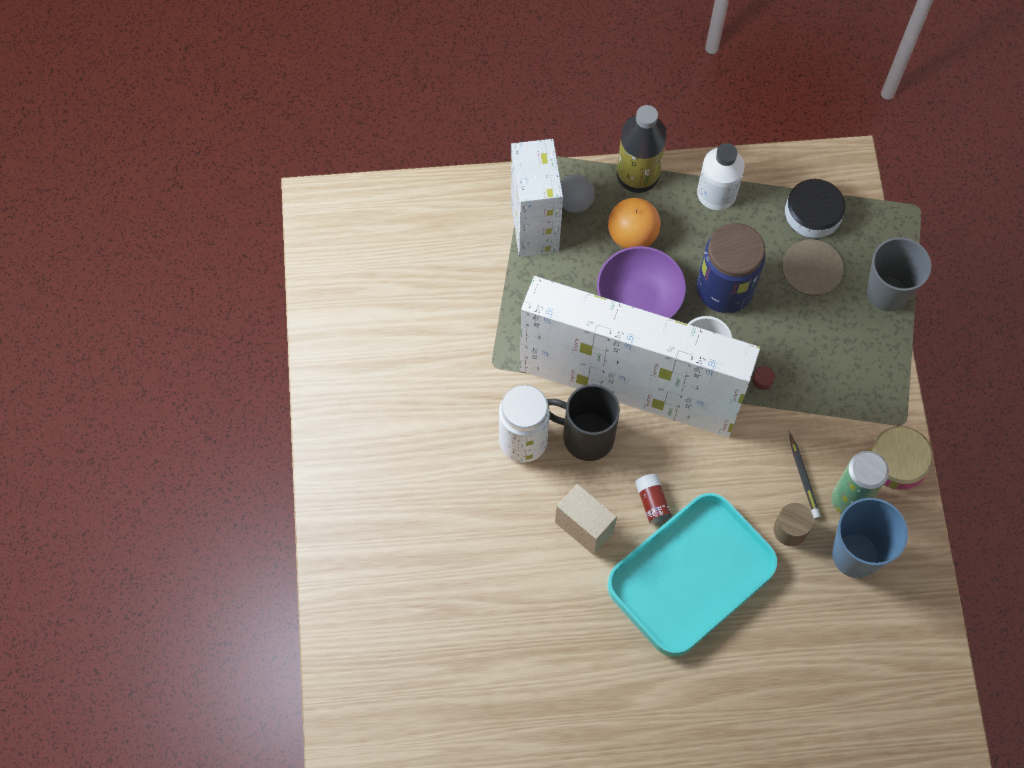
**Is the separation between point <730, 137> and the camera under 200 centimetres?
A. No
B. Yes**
A

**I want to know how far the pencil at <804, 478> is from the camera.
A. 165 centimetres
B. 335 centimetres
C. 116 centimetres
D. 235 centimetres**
D

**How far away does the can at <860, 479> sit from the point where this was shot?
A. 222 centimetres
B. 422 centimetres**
A

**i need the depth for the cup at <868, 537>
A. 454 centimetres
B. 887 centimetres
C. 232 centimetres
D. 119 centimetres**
C

